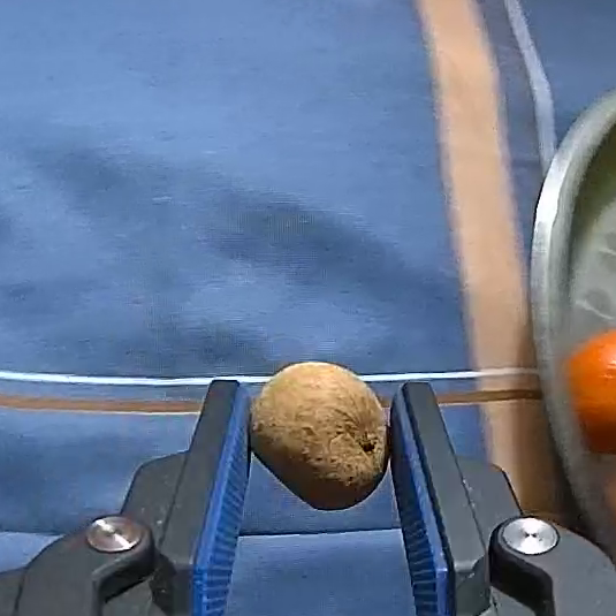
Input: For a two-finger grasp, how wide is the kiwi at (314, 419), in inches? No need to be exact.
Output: approx. 1 in
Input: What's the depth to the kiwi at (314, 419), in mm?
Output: approx. 114 mm
